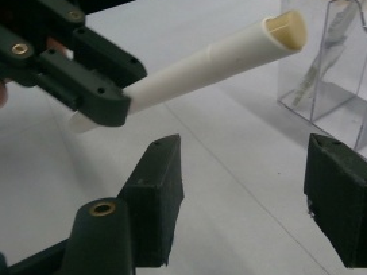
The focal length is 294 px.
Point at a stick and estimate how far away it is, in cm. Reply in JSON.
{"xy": [216, 61], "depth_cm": 10.4}
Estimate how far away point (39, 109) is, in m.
0.29
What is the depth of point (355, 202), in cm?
7.3
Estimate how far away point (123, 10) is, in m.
0.47
